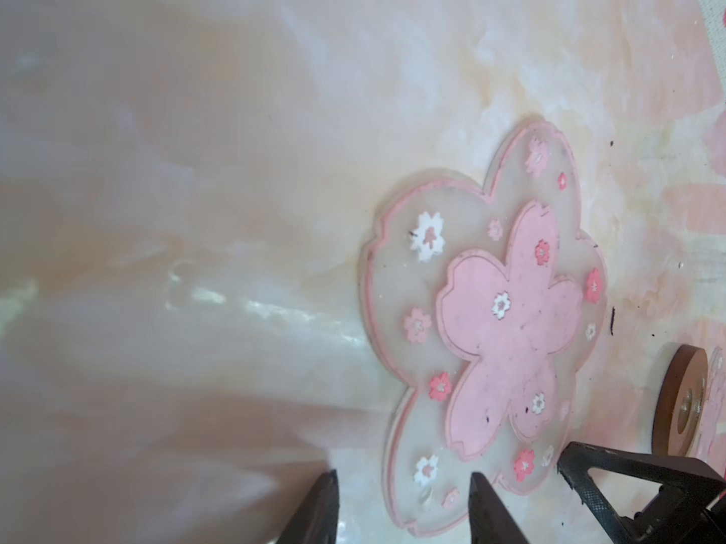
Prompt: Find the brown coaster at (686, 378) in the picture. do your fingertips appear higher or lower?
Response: lower

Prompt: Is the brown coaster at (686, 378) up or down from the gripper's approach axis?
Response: down

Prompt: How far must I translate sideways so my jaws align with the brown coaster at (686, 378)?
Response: 0.238m to the right

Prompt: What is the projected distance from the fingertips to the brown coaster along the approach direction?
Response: 0.161m

